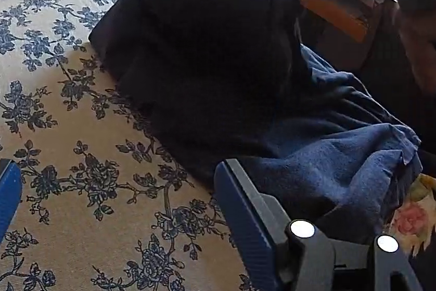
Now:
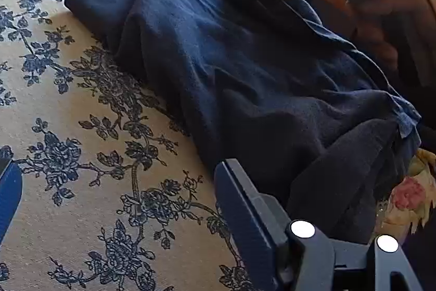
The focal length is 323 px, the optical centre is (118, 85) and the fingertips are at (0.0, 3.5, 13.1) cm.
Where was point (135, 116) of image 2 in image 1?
[166, 142]
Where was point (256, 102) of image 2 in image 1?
[276, 143]
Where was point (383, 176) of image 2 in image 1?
[388, 203]
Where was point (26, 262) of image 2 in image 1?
[72, 269]
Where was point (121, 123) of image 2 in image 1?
[154, 148]
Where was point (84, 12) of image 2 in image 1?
[117, 42]
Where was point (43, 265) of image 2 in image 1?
[87, 272]
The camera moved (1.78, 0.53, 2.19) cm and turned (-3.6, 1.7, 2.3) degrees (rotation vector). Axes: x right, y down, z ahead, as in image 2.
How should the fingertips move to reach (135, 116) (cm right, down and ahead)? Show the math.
Match in image 1: (166, 142)
Lens distortion: small
With the camera's turn undone = (166, 142) rotated by (3.6, -1.7, -2.3) degrees = (158, 119)
Disparity in x = 158 - 135 = 23 px
Pixels from centre = 158 - 118 = 40 px
Depth = (focal length * move right - pixels from centre * move ahead) / disparity = (323 * 1.78 - 40 * 2.19) / 23 = (574.94 - 87.6) / 23 = 487.34 / 23 = 21.2 cm
Right of the camera = (x - centre x) * depth / focal length = (135 - 118) * 21.2 / 323 = 1.1 cm
Down from the camera = (y - centre y) * depth / focal length = (116 - 85) * 21.2 / 323 = 2.0 cm
Offset = (right, down, depth) - fingertips = (1.1, 2.0, 21.2) - (0.0, 3.5, 13.1) = (1.1, -1.5, 8.1) cm
Between the fingers? no
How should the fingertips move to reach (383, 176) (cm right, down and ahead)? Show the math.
Match in image 1: (388, 203)
Lens distortion: too large to triangulate
Depth: about 15.2 cm
Right of the camera: about 17.4 cm
Down from the camera: about 6.0 cm
Offset = (right, down, depth) - fingertips = (17.4, 6.0, 15.2) - (0.0, 3.5, 13.1) = (17.4, 2.5, 2.1) cm
Between the fingers? no
